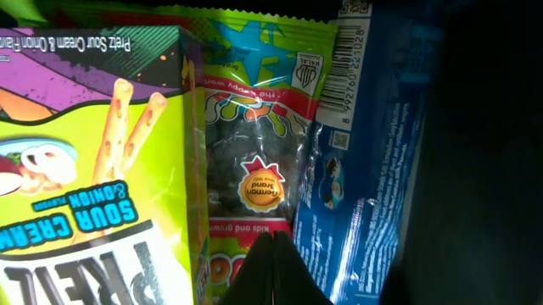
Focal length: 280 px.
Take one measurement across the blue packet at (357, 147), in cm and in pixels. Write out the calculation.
True size ≈ 3.9 cm
Edge pixels: (310, 138), (413, 159)
Apparent size = √((413 - 310)² + (159 - 138)²) = 105 px
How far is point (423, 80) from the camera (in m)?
0.093
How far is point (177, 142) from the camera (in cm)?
8.7
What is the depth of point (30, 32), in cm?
8.1
